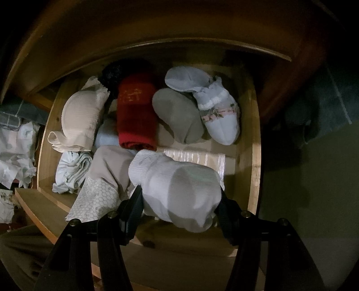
Query: Which lies at the greater depth: the open wooden drawer at x=254, y=156 or the beige garment at x=107, y=165?
Result: The beige garment.
Query: Which lies at the greater depth: the red rolled cloth at x=136, y=111 or the white rolled garment at x=179, y=188?
Result: The red rolled cloth.
Query: Which lies at the greater depth: the point at x=78, y=82 or the cream bra at x=81, y=113?
Result: The point at x=78, y=82.
Query: Which lies at the greater depth: the point at x=222, y=83 or the point at x=80, y=122?
Result: The point at x=222, y=83.
Query: Which lies at the greater depth: the point at x=151, y=254 or the point at x=154, y=89?
Result: The point at x=154, y=89.
Query: Has the point at x=133, y=99 got more than 10 inches of space between it and the camera? Return a boolean.
Result: False
Query: depth from camera for the point at x=82, y=92
Roughly is fine.
Result: About 7 inches.
Query: Tell me how far it is between the open wooden drawer at x=254, y=156 and the point at x=154, y=89. Roughly is fine.
Result: About 6 inches.
